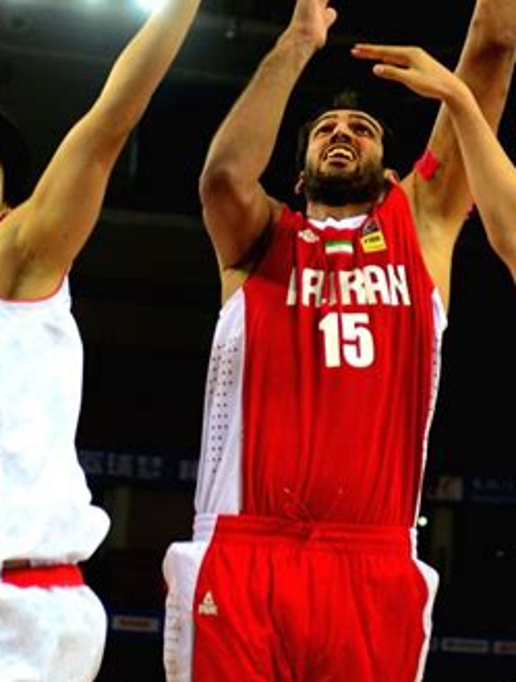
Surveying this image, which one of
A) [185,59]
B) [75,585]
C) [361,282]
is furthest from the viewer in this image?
[185,59]

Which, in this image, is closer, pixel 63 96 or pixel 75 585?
pixel 75 585

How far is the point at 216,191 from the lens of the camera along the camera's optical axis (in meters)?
4.57

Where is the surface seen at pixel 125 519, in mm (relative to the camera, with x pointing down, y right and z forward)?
(2113, -1573, 20232)

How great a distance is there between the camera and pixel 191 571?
436 cm

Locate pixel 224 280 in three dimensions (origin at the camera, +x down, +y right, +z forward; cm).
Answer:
(-17, -9, 475)

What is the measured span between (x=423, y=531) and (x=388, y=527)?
1635cm

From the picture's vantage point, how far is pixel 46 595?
12.4 feet

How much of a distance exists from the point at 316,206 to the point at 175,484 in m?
13.9

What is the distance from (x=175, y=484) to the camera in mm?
18579

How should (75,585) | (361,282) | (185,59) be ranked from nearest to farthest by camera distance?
1. (75,585)
2. (361,282)
3. (185,59)

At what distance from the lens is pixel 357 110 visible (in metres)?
4.82

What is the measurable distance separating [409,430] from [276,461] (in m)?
0.38

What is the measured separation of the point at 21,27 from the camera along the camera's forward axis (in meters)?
17.4

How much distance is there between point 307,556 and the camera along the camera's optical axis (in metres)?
4.34

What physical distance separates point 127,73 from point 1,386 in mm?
780

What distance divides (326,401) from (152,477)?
14040 millimetres

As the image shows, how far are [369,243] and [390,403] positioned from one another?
462mm

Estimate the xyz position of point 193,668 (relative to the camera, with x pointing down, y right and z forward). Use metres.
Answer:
(0.82, -0.16, 4.28)

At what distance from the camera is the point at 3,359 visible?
12.9 feet

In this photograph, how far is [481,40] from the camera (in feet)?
15.8

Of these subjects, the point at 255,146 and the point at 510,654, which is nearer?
the point at 255,146

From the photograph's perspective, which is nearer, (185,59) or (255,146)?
(255,146)
